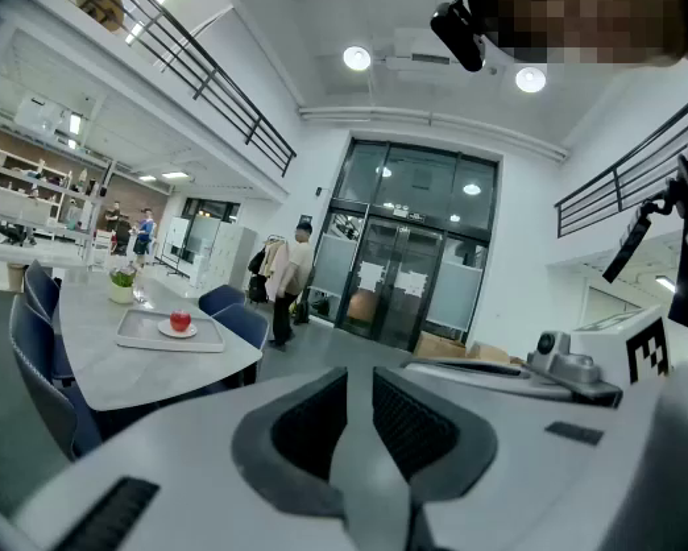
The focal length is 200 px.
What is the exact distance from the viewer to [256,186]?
3.73m

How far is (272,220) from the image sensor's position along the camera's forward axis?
14.500ft

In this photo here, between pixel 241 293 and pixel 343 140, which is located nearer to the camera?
pixel 241 293

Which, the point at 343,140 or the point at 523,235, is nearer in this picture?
the point at 523,235

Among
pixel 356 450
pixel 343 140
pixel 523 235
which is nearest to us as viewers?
pixel 356 450

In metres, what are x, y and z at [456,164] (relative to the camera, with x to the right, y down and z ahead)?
(2.434, -2.461, 3.652)

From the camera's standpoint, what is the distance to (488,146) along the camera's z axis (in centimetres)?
313.2

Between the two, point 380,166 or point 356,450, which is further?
point 380,166

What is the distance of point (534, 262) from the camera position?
109.56 inches

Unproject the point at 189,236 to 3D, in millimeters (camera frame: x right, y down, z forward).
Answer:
(-4283, -1064, 4765)

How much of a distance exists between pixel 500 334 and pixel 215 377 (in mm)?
4039

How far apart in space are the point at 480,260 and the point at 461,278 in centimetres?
53.9

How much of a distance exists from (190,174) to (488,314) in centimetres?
667.9

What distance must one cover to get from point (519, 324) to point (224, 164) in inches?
231.13

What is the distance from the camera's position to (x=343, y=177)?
4.30 m

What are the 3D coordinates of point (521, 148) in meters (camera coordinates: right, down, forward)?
(3.732, -2.751, 2.905)

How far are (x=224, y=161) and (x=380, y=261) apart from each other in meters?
3.37

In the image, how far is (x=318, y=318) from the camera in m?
4.21

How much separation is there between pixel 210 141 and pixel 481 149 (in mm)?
4968

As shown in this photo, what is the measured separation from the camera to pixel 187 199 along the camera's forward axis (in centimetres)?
521.5

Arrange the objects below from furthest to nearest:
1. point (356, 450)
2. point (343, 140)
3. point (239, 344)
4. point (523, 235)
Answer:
point (343, 140) → point (523, 235) → point (356, 450) → point (239, 344)

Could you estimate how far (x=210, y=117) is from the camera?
2.22 metres

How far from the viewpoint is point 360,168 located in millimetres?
4250
